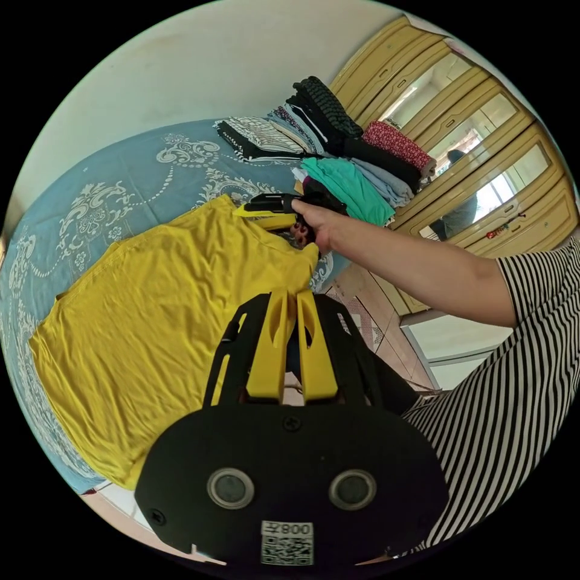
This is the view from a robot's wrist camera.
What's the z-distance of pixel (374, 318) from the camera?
148.0 cm
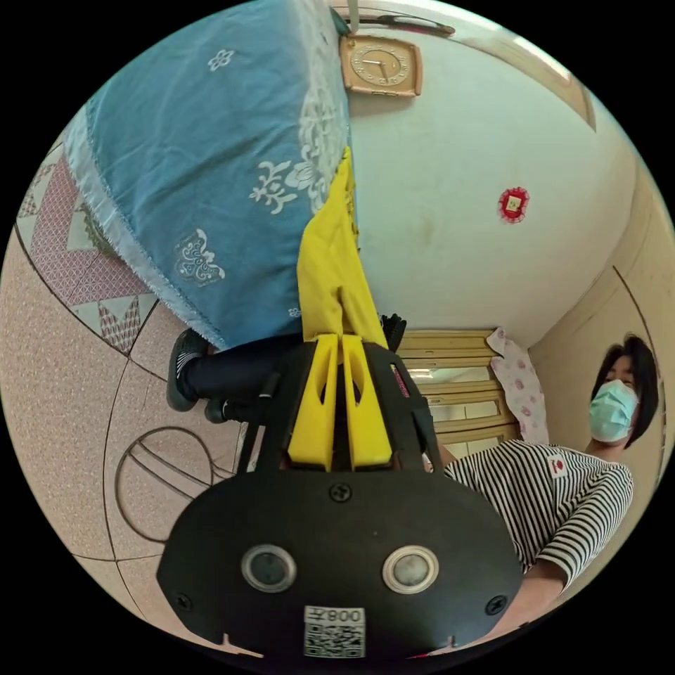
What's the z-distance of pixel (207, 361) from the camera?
43.1 cm
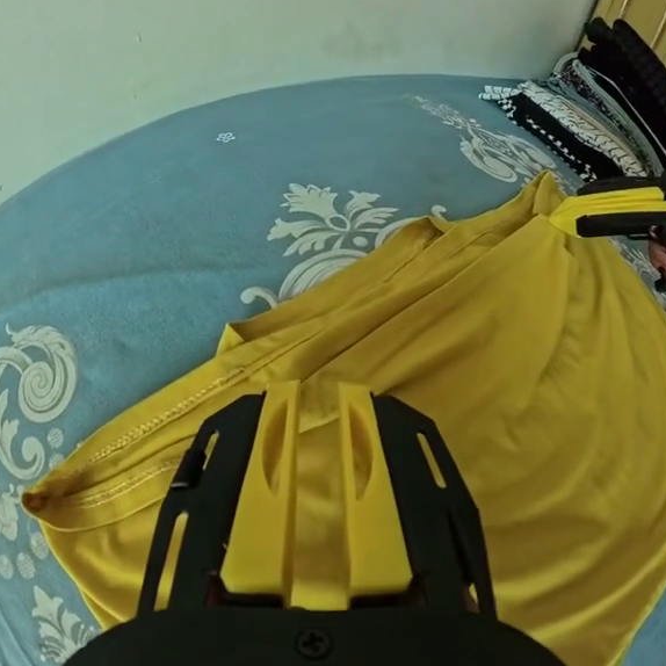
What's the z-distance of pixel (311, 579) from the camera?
16.7 cm
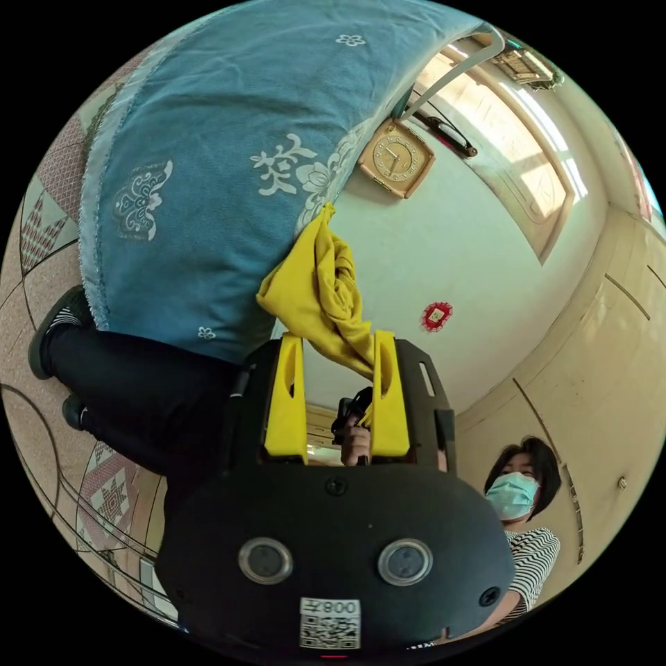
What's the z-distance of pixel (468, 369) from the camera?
200.1 cm
